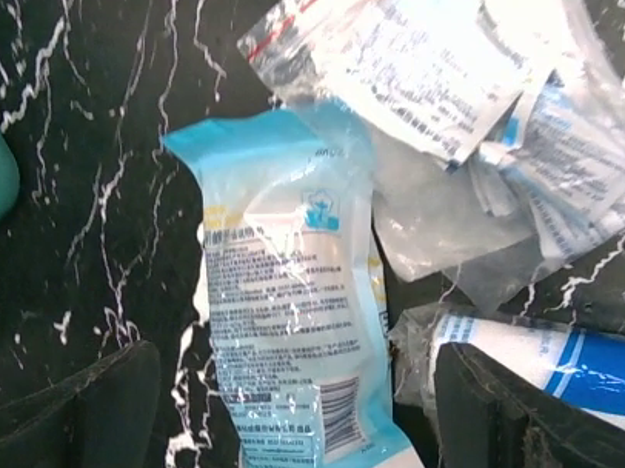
Taking depth into account, what's the distance between the spot at (123, 311) and the spot at (180, 187)? 6.5 cm.
Give the depth of the spot at (284, 379) relative to the camera. 21.7 cm.
Determine whether the spot at (180, 187) or the spot at (248, 461) is closer to the camera. The spot at (248, 461).
Nearer to camera: the spot at (457, 13), or the spot at (123, 311)? The spot at (457, 13).
How far away does the spot at (613, 160) sit from the point where this was shot? 17.0 cm.
How far is the spot at (267, 99) from me, looking through this camera? 24.8 cm.
